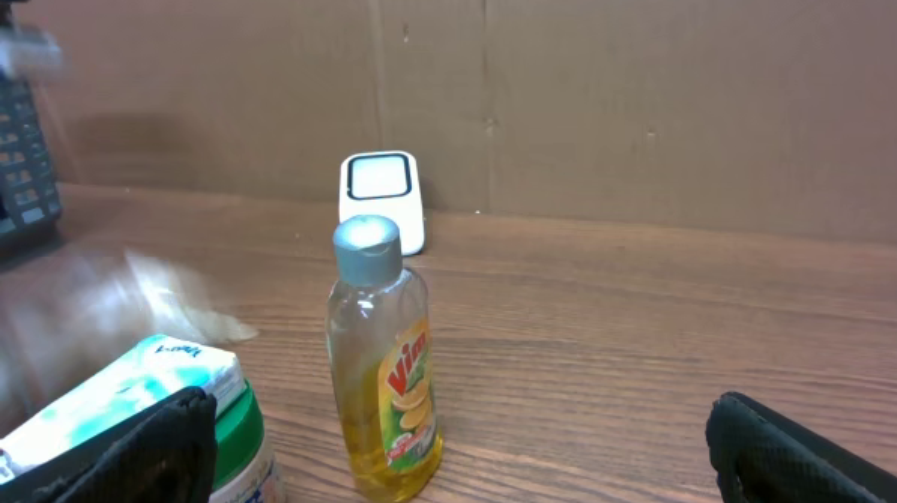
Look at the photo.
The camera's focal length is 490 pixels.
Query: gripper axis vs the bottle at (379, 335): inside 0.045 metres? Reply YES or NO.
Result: NO
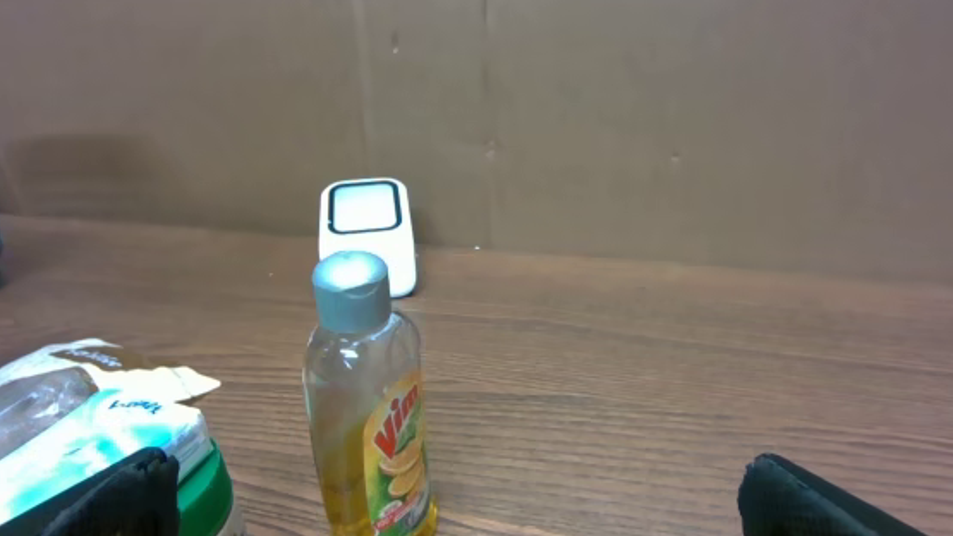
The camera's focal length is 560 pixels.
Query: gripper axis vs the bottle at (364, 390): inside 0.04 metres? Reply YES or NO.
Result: NO
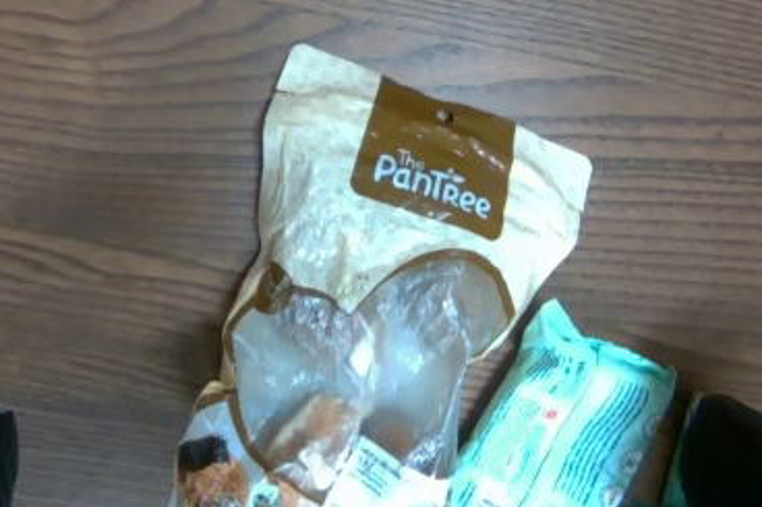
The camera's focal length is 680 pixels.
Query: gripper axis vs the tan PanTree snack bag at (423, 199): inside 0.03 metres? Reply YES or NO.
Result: NO
